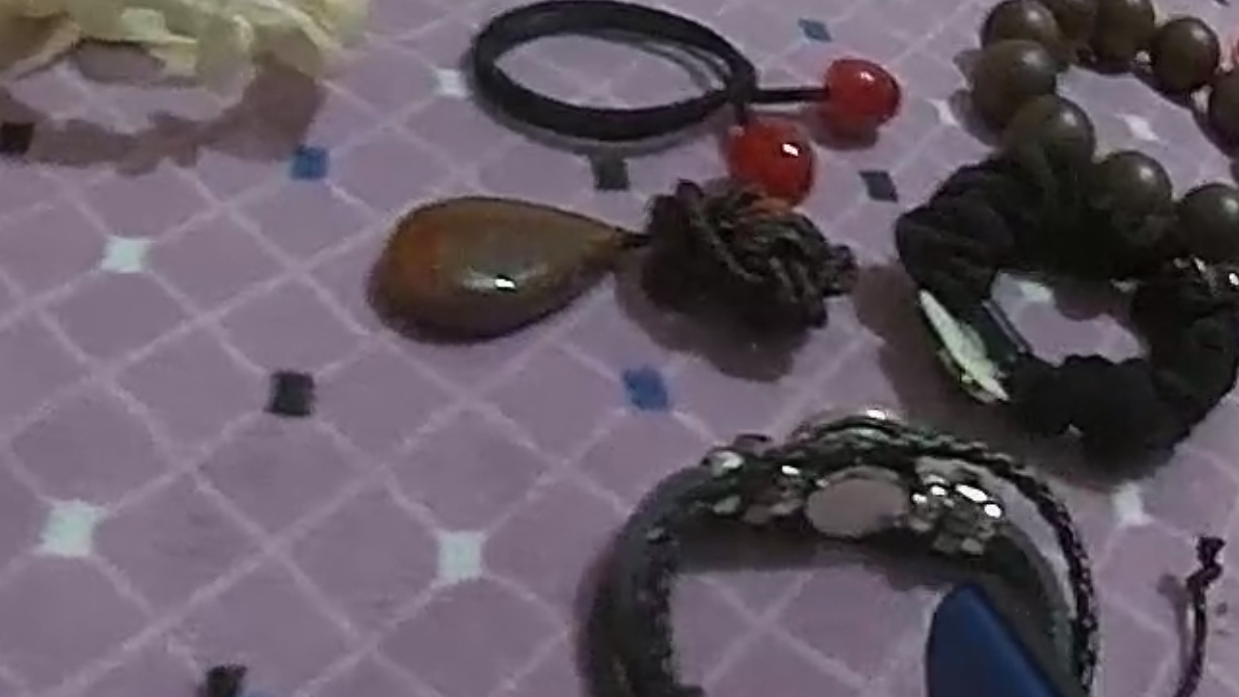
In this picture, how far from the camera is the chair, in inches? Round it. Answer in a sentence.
I can't spot any chair.
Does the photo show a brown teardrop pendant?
Yes.
